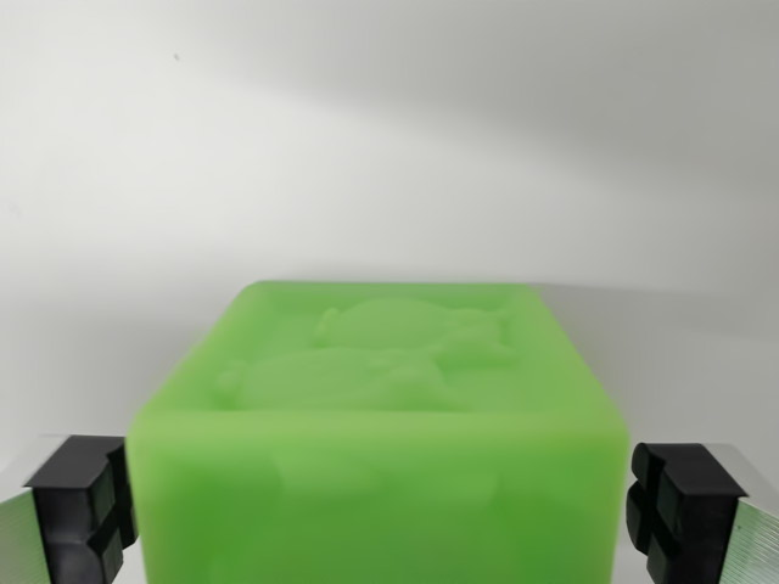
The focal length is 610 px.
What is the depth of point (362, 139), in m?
0.105
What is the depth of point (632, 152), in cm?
10.6
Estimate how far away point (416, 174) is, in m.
0.107
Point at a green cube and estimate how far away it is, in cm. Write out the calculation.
Position in the image: (353, 432)
Opposite edges: (130, 433), (626, 433)
Span in pixels = 626 - 130 = 496 px
Actual span ~ 5.3 cm
Distance from the camera = focal length * actual span / span in pixels = 610 * 5.3 / 496 = 6.5 cm
